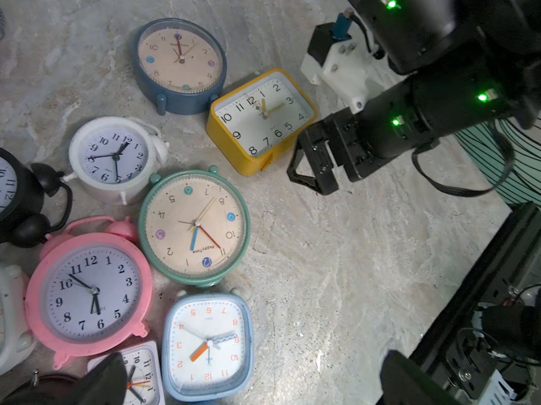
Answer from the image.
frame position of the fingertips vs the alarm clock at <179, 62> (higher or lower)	Lower.
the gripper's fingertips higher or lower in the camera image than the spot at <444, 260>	Lower.
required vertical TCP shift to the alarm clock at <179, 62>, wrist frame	Up 9 centimeters.
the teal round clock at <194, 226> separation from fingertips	22 centimeters.
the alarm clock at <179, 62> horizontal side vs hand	Left.
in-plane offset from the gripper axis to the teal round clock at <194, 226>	Left 7 centimeters, then down 6 centimeters.
